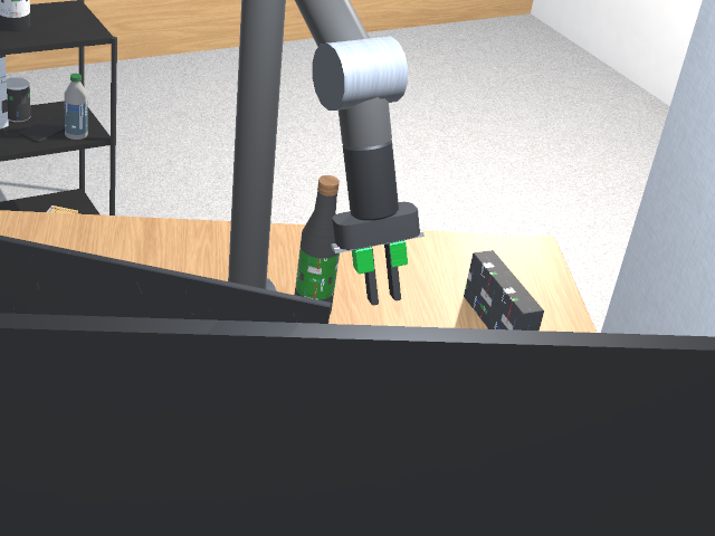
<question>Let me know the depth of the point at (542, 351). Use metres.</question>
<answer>1.02m.</answer>
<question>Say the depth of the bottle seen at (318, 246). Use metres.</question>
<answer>1.73m.</answer>
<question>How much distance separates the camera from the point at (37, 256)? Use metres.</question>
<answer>1.16m.</answer>
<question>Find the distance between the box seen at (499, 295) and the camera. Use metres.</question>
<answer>1.80m.</answer>
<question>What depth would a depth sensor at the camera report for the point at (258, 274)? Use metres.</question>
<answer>1.57m.</answer>
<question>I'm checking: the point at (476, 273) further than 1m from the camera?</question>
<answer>Yes.</answer>
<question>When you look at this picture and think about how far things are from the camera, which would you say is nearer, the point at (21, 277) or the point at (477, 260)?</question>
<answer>The point at (21, 277).</answer>
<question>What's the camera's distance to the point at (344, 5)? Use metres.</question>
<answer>1.21m.</answer>
